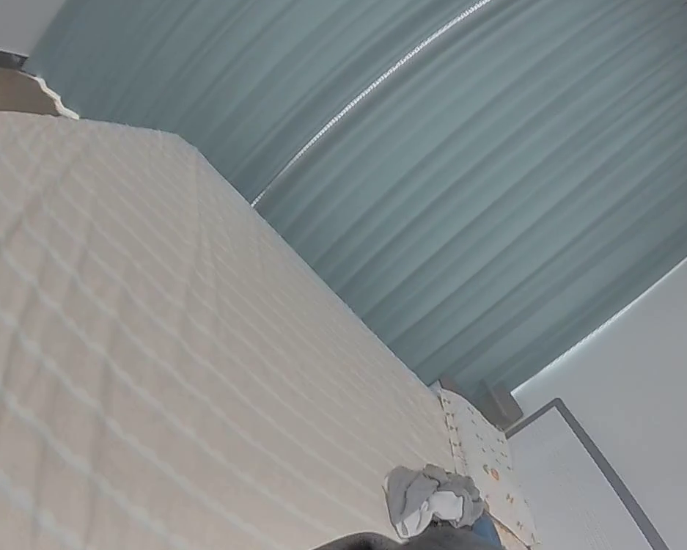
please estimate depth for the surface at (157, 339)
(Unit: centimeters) Approximately 59.1 cm.
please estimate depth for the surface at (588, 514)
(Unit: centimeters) Approximately 98.9 cm.
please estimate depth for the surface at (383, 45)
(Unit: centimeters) Approximately 168.3 cm.
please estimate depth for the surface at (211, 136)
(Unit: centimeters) Approximately 184.2 cm.
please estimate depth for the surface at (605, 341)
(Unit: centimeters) Approximately 171.7 cm.
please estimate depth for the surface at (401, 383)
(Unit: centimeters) Approximately 141.2 cm.
